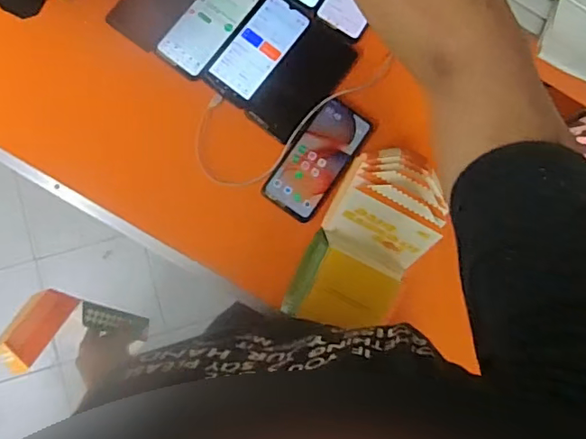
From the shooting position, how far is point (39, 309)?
786 millimetres

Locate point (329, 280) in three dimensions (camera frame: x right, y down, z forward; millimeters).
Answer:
(41, 65, 592)

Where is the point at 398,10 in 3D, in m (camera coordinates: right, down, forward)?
(0.067, -0.134, 0.324)

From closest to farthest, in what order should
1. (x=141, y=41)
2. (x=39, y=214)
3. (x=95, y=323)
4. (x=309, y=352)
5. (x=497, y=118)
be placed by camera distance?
(x=497, y=118) < (x=309, y=352) < (x=141, y=41) < (x=95, y=323) < (x=39, y=214)

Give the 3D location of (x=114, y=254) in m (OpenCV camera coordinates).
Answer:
(-0.524, 0.097, 1.618)

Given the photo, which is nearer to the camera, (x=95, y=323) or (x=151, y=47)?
(x=151, y=47)

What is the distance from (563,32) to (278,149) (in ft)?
1.355

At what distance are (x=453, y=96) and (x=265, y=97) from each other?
46.5cm

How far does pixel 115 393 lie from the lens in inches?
13.63

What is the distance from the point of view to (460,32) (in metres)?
0.302

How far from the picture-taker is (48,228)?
161.2 centimetres

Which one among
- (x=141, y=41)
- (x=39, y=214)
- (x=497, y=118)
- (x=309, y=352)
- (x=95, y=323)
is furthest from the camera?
(x=39, y=214)

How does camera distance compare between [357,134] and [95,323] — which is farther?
[95,323]

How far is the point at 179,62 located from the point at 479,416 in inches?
23.40

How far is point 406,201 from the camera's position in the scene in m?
0.539

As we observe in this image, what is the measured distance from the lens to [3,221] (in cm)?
162.2

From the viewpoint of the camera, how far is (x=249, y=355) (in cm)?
37.6

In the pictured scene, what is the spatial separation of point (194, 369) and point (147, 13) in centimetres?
55.0

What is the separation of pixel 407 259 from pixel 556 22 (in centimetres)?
30.5

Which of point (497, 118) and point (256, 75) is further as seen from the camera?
point (256, 75)

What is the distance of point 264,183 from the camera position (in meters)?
0.732

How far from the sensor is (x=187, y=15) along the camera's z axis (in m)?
0.731

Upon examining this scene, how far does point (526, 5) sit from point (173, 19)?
1.606 ft
